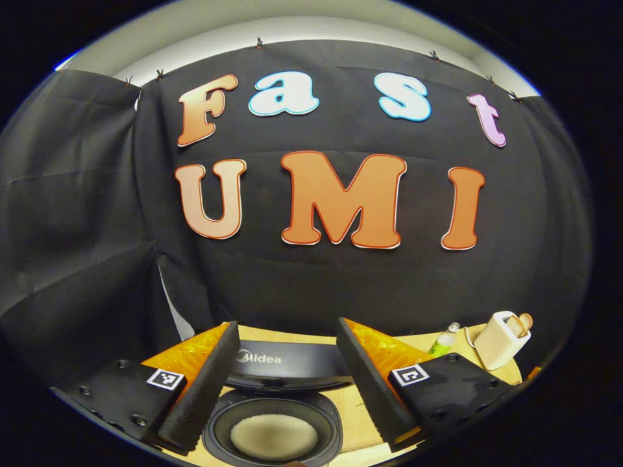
(1) At what distance from the camera does the point at column 402, row 135 appear in millimeters?
Solution: 517 mm
(2) What's the depth of the point at column 379, row 290 in this frame in millimeters?
Solution: 646 mm
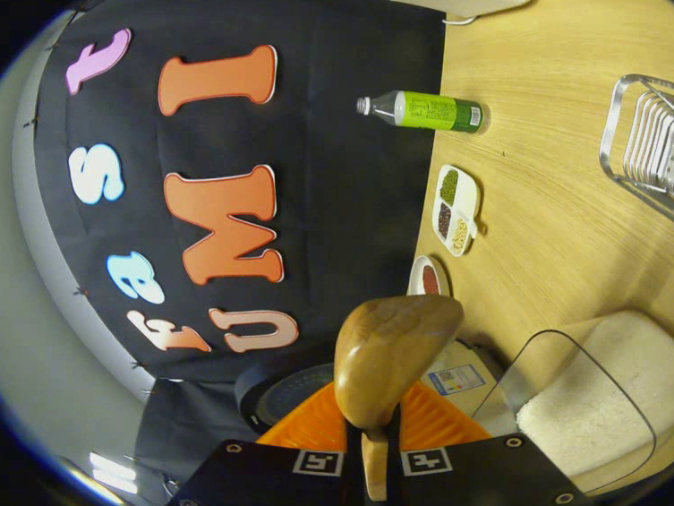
(3) At what distance from the camera does the point at column 476, row 106 appear in millimeters?
Solution: 341 mm
(4) What's the depth of the point at column 186, row 75 in this frame in millimeters?
Solution: 475 mm
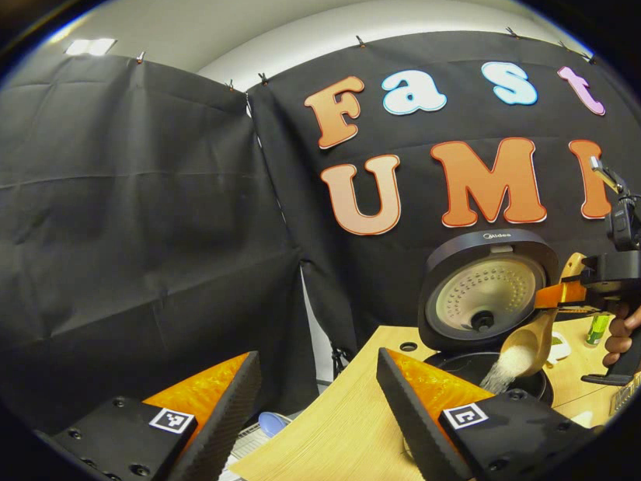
(5) At what distance from the camera does the point at column 443, row 337 appear in millimeters?
Solution: 359 mm
(6) What's the depth of the point at column 312, row 326 in this frame in millimeters?
Solution: 1166 mm
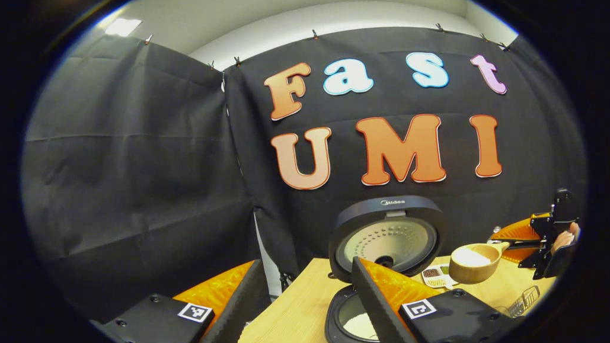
(7) At what distance from the camera does the point at column 383, row 240 appear in millimeters?
Solution: 310 mm
(8) What's the depth of the point at column 259, row 214 in this frame in millimeters?
Solution: 1079 mm
